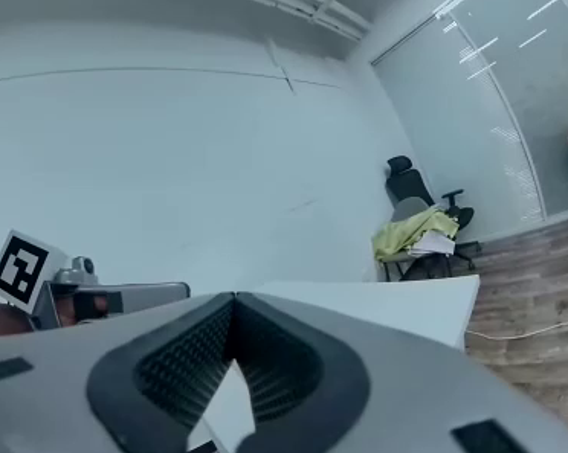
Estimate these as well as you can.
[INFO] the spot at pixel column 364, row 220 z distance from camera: 190 centimetres
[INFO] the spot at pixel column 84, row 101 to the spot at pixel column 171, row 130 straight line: 49 centimetres
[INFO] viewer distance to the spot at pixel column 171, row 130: 104 centimetres
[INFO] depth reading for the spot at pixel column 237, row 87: 135 centimetres
